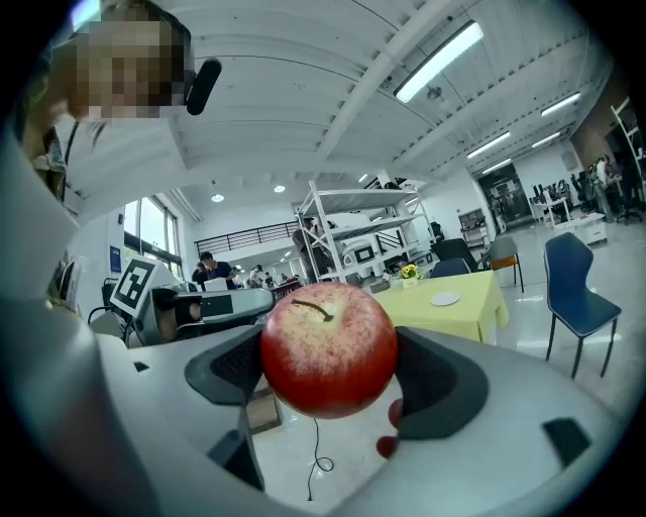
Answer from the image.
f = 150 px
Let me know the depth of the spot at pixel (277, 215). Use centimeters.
Roughly 735 centimeters.
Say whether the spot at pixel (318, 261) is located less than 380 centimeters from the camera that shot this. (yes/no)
yes
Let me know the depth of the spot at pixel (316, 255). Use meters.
Around 2.18 meters.
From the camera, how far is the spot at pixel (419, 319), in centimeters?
Looks like 63 centimeters.
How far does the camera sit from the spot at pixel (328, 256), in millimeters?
Somewhere near 2298 millimeters.
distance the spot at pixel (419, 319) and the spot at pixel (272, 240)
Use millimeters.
They're about 7359 millimeters apart.
